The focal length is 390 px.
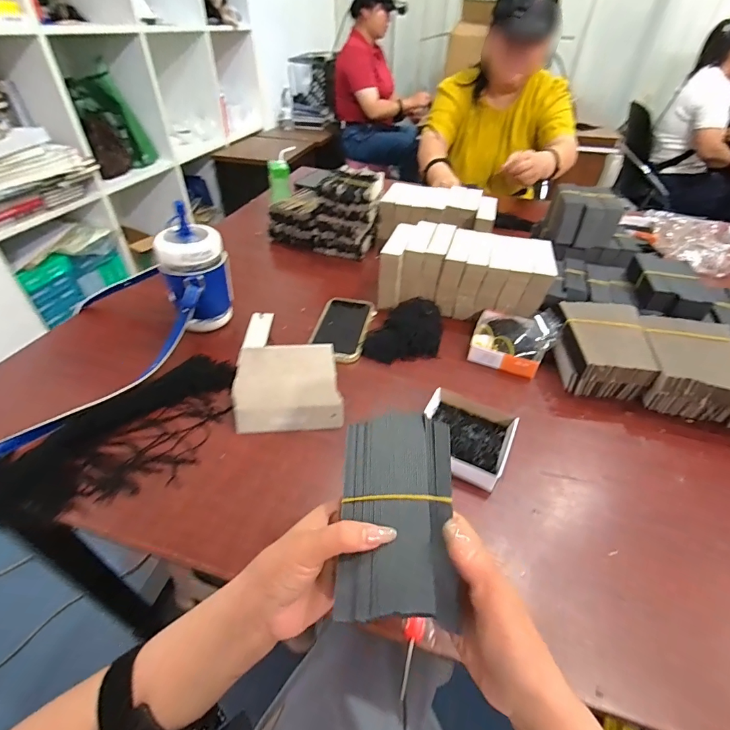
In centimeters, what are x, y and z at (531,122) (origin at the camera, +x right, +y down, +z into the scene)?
(51.1, -74.3, 120.7)

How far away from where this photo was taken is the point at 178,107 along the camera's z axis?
74.55 inches

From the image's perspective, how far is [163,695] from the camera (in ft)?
0.767

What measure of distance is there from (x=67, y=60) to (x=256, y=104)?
3.771ft

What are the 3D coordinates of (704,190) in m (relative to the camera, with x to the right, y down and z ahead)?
(1.638, -0.839, 1.897)

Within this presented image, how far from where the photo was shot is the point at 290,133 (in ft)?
7.836

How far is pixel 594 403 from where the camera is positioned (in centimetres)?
54.0

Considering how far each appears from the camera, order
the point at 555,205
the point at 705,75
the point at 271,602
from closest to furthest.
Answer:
the point at 271,602 < the point at 555,205 < the point at 705,75

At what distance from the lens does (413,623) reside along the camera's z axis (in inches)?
12.97

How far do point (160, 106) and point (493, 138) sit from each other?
135.1 cm

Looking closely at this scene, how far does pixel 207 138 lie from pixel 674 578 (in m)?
2.385

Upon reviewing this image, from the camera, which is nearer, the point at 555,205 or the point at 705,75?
the point at 555,205

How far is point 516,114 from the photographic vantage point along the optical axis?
1228 millimetres

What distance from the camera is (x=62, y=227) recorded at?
1.407m

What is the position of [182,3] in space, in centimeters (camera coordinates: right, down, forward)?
(-79.0, -156.1, 170.0)

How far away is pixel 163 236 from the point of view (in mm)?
546

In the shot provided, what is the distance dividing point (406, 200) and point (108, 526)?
0.736 meters

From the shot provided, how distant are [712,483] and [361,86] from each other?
2436mm

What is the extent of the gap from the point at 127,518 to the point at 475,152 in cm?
136.1

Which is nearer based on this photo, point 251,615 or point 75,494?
point 251,615

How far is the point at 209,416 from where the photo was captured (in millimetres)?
498

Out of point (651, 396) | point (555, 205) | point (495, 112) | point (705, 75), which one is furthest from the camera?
point (705, 75)
